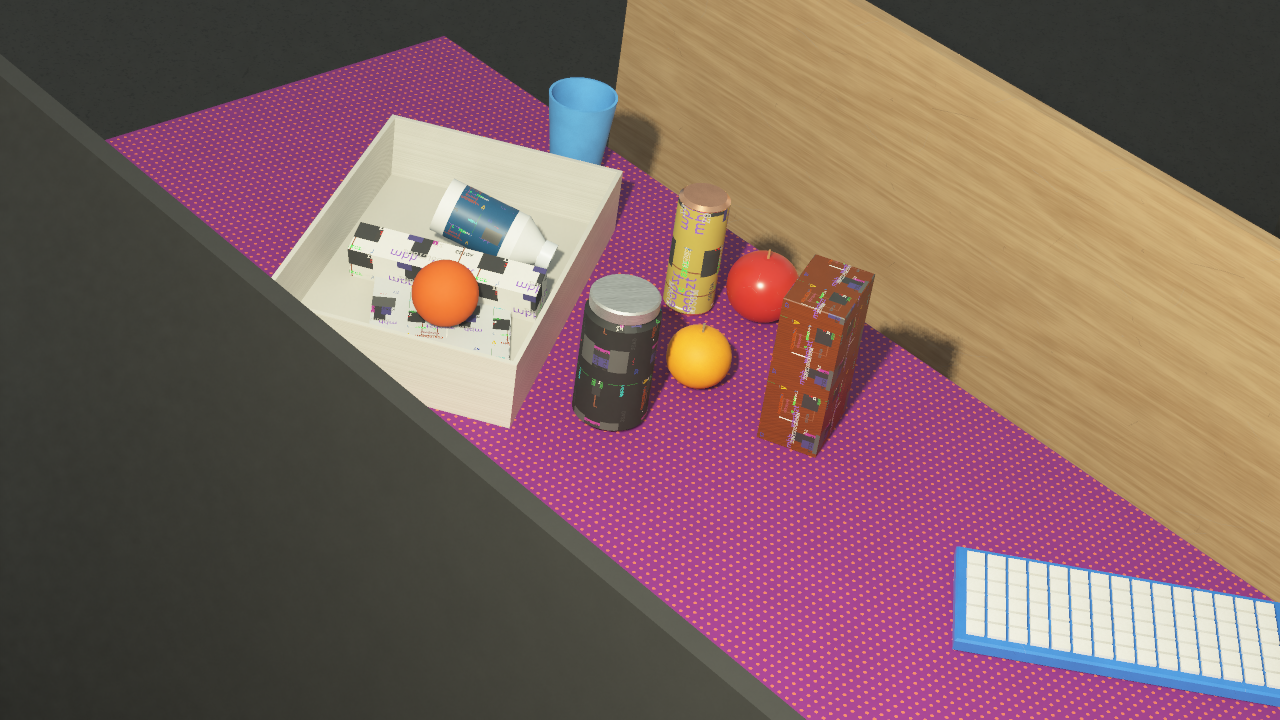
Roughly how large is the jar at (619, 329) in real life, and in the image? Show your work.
Physical size ≈ 15.2 cm
Edges: (605, 430), (628, 275)
Apparent size = √((628 − 605)² + (430 − 275)²) = 157 px
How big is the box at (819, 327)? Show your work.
Physical size ≈ 18.6 cm
Edges: (793, 449), (834, 261)
Apparent size = √((834 − 793)² + (449 − 261)²) = 192 px
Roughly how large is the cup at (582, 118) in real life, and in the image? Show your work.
Physical size ≈ 6.8 cm
Edges: (549, 110), (610, 125)
Apparent size = √((610 − 549)² + (125 − 110)²) = 63 px
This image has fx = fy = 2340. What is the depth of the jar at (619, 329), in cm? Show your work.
Depth = focal length × physical size / apparent size = 2340 × 15.2 / 157 = 226.5 cm
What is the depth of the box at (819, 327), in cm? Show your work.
Depth = focal length × physical size / apparent size = 2340 × 18.6 / 192 = 226.7 cm
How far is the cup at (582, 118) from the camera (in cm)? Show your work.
Depth = focal length × physical size / apparent size = 2340 × 6.8 / 63 = 252.6 cm
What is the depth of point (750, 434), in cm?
226.8
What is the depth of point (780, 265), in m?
2.39
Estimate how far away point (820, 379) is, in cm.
220.0
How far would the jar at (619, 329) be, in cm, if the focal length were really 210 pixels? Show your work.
Depth = focal length × physical size / apparent size = 210 × 15.2 / 157 = 20.3 cm
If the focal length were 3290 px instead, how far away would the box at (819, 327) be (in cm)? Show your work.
Depth = focal length × physical size / apparent size = 3290 × 18.6 / 192 = 318.7 cm
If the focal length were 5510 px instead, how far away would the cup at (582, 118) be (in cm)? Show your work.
Depth = focal length × physical size / apparent size = 5510 × 6.8 / 63 = 594.7 cm
